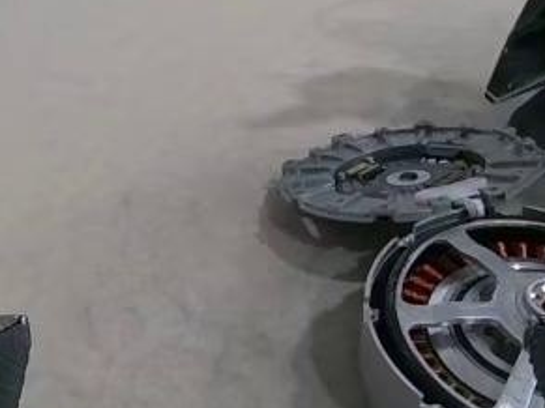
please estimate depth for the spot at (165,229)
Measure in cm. Close to 25.6 cm.
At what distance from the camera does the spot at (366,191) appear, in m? 0.245 m.
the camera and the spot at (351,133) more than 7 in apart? Yes
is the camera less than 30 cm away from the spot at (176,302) Yes
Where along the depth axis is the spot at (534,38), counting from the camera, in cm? About 21.6 cm.
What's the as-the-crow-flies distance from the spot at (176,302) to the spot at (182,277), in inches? About 0.4 in, straight-line.
